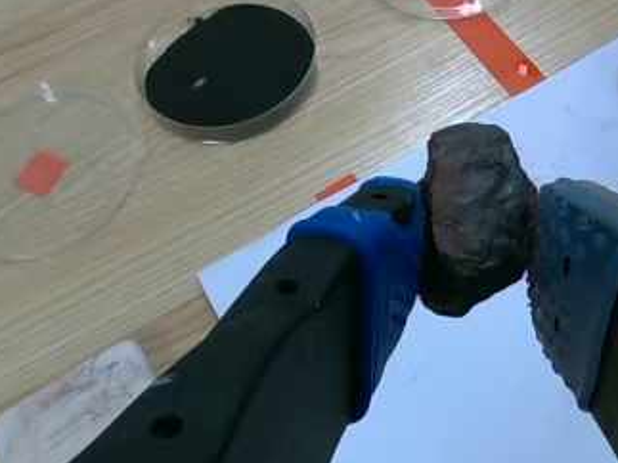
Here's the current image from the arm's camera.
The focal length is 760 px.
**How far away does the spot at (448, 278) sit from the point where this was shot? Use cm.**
14.3cm

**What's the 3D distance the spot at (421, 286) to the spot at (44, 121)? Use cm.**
27.9cm

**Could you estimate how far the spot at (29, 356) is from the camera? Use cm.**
32.0cm

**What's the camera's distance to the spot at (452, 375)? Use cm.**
28.6cm

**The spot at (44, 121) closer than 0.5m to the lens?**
yes

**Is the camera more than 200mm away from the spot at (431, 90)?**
yes

